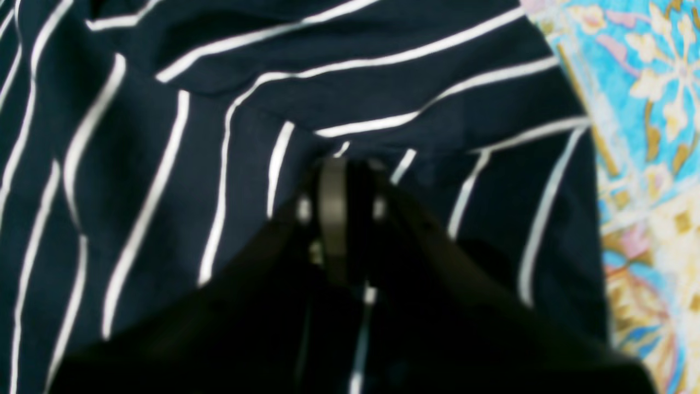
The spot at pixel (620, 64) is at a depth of 11.2 centimetres.
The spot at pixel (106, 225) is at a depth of 12.0 centimetres.
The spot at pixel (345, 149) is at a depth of 12.2 centimetres.
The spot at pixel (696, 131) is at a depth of 11.0 centimetres.
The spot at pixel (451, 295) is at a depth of 6.0 centimetres.
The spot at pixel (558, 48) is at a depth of 11.4 centimetres.
